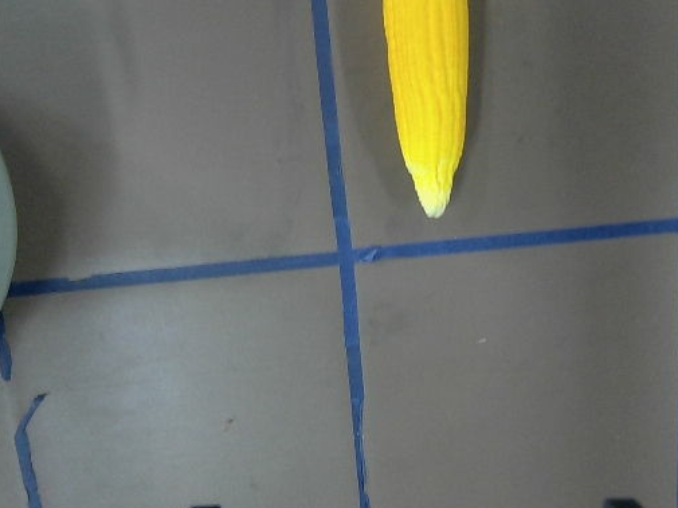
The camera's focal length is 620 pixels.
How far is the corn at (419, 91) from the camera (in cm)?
36.9
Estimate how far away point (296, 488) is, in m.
0.458
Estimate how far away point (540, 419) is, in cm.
45.1
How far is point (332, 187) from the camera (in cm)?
41.5
